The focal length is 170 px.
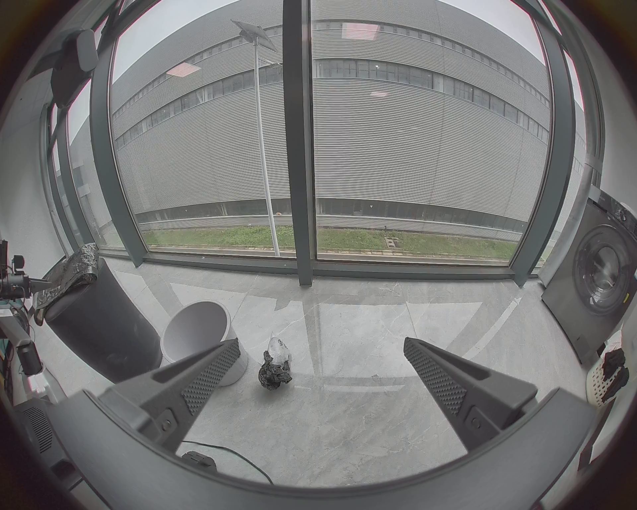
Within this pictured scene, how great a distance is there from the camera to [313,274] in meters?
0.935

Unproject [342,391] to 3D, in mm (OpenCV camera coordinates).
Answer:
(78, 440, 465)

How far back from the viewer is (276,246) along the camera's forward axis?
3.167ft

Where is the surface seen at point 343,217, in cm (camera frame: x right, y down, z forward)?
(12.5, -18.4, 83.0)

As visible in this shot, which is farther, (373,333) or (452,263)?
(452,263)

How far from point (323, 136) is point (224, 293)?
89.5cm

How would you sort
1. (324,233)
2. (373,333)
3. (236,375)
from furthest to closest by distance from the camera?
(324,233) > (373,333) > (236,375)

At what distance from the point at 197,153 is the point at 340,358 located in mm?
1145

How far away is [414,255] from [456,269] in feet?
0.987

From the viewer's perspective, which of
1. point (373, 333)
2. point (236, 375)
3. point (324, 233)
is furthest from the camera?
point (324, 233)

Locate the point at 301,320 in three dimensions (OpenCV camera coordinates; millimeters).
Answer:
(-74, 278, 710)

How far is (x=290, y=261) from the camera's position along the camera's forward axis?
99.0cm

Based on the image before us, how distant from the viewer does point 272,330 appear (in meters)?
0.668

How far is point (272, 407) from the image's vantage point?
1.380 feet

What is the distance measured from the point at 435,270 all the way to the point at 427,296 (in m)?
0.194

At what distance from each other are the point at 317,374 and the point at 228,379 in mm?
296

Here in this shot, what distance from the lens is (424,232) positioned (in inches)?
32.28

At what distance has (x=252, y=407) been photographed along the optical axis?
0.415 m

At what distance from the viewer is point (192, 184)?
790 millimetres

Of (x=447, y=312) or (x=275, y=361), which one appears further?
(x=447, y=312)

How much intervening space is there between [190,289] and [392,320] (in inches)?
42.67

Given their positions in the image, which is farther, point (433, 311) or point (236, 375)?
point (433, 311)

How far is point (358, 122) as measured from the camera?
22.92 inches
